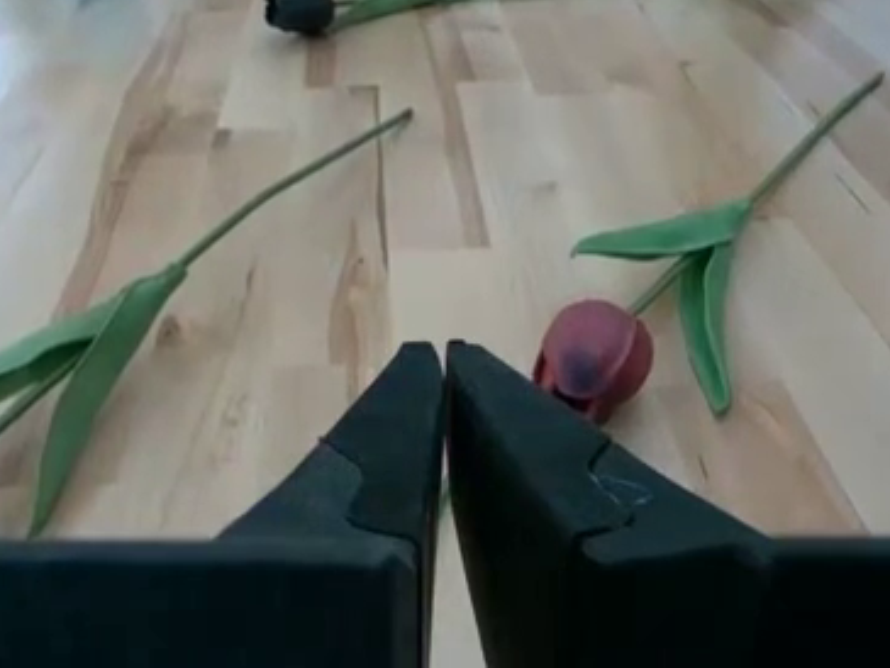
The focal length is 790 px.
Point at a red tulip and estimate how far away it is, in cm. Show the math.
Location: (593, 362)
Edge pixels: (549, 326), (640, 387)
Size in the image = sqrt((640 - 549)**2 + (387 - 326)**2) = 110 px
Real size ~ 3.3 cm
Depth = focal length * real size / size in the image = 790 * 3.3 / 110 = 23.7 cm
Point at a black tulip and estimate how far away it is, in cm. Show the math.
Location: (301, 6)
Edge pixels: (267, 7), (335, 7)
Size in the image = 335 - 267 = 68 px
Real size ~ 4.3 cm
Depth = focal length * real size / size in the image = 790 * 4.3 / 68 = 50.0 cm
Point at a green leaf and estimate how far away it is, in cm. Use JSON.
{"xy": [696, 230], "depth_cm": 31.9}
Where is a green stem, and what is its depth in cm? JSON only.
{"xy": [274, 191], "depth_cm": 36.9}
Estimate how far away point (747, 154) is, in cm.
38.4
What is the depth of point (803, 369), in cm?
27.2
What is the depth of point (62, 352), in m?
0.258
